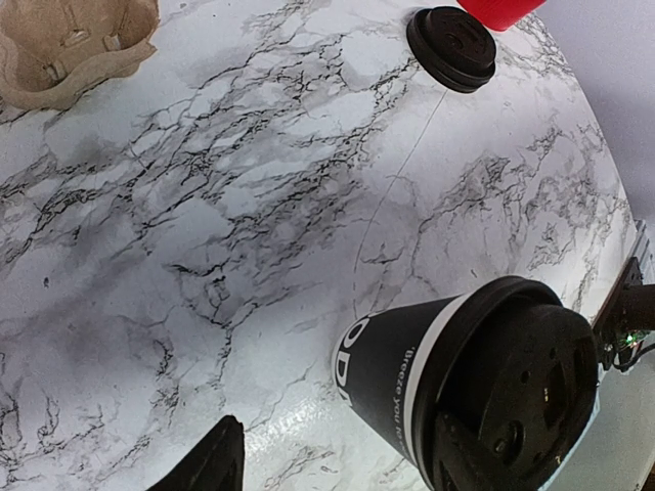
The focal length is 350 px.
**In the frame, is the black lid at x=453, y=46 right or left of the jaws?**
right

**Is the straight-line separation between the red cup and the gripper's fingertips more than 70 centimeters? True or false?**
false

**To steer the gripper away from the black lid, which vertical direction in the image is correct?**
down

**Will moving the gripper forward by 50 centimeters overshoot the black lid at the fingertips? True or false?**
true

